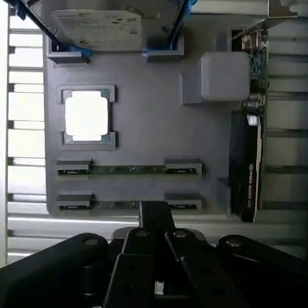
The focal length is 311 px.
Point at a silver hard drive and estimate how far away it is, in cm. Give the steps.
Pixel: (107, 17)
Opposite edges: (43, 23), (181, 13)
Apparent size = √((181 - 43)² + (23 - 13)²) = 138 px
True size ≈ 9.7 cm
Distance from the camera = focal length × true size / apparent size = 311 × 9.7 / 138 = 21.9 cm
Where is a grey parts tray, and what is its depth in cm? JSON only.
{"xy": [138, 127], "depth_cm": 32.0}
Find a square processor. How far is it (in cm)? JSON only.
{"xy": [86, 117], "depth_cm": 30.8}
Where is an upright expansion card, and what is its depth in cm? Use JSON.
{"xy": [248, 159], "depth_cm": 24.8}
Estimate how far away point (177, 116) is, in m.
0.32
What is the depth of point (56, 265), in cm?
8.9
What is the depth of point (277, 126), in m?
0.33
